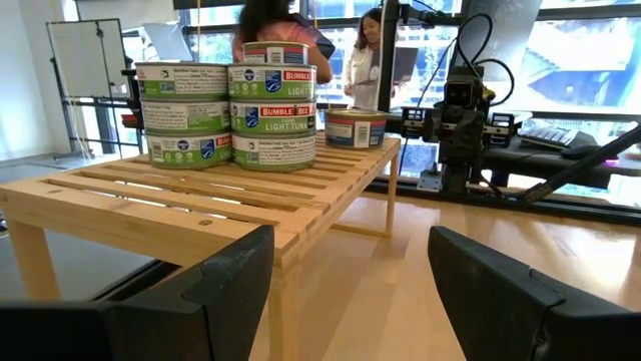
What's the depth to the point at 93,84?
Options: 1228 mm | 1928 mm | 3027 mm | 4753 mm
3027 mm
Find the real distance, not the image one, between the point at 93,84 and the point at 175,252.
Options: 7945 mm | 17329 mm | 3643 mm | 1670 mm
3643 mm
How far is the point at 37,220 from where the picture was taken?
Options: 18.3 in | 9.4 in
9.4 in
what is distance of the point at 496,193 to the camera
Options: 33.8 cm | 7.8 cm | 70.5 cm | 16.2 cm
70.5 cm
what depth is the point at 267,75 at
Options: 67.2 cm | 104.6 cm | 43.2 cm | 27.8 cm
27.8 cm
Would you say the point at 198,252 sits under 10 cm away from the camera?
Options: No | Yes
No
